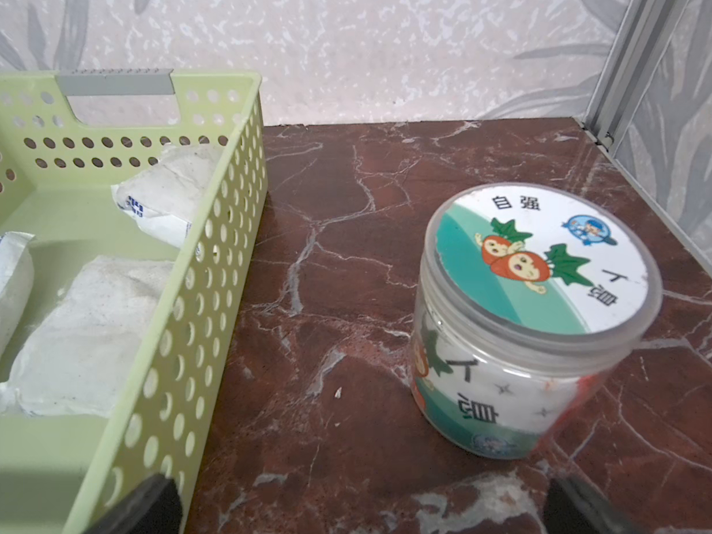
If this photo were rotated a quarter turn anticlockwise, which part would the jar end up in, top or bottom?
top

If you counted objects on each side of the photo's vertical midline, which side's count, left or right, would leave out the jar?
left

